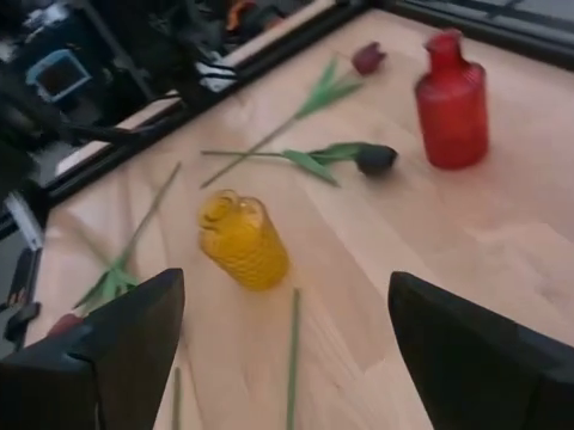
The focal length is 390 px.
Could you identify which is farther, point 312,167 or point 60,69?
point 60,69

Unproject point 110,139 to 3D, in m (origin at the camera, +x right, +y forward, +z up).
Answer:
(-0.325, 0.685, 0.140)

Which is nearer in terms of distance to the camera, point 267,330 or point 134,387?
point 134,387

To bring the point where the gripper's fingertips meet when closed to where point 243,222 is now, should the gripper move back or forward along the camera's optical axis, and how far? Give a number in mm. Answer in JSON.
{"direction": "forward", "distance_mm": 231}

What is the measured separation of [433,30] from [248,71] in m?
0.314

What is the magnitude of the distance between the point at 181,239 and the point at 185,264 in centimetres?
4.7

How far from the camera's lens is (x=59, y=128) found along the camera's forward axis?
227 millimetres

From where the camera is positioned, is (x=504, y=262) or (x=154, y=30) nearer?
(x=504, y=262)

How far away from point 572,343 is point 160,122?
2.163 feet

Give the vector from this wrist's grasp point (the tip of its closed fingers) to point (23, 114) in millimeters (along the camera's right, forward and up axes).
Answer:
(-155, 102, 78)

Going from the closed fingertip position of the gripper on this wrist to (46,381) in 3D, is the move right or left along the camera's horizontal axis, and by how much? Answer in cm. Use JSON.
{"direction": "left", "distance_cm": 2.9}

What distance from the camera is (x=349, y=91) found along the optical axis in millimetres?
570

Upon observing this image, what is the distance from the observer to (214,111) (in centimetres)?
69.8

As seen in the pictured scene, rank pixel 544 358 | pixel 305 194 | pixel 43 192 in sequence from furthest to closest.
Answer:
1. pixel 43 192
2. pixel 305 194
3. pixel 544 358

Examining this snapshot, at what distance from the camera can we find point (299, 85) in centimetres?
63.8

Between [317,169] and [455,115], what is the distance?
0.544 ft

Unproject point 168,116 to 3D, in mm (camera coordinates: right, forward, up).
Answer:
(-230, 729, 190)

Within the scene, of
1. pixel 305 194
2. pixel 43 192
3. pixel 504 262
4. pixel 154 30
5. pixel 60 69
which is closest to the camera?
pixel 504 262

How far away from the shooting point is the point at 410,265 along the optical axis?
0.353m

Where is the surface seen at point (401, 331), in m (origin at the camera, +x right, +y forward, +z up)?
(0.028, 0.100, -0.029)

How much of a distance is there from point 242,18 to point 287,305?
1790mm

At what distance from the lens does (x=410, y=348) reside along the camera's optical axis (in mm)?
96

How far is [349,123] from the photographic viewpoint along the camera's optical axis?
521 mm

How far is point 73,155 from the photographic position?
2.686ft

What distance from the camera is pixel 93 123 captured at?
2681mm

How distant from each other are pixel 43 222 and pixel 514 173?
0.729 m

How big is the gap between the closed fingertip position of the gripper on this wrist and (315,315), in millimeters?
257
